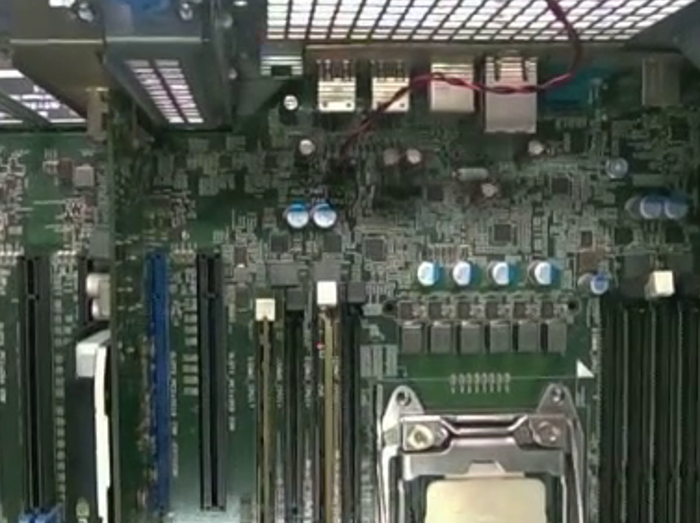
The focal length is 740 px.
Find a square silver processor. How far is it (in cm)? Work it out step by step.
Position in the image: (485, 475)
Opposite edges: (378, 510), (584, 502)
Apparent size = √((584 - 378)² + (510 - 502)²) = 206 px
True size ≈ 7.4 cm
Depth = focal length × true size / apparent size = 740 × 7.4 / 206 = 26.6 cm
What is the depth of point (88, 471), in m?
0.192
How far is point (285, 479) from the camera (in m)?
0.261
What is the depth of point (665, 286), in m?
0.246
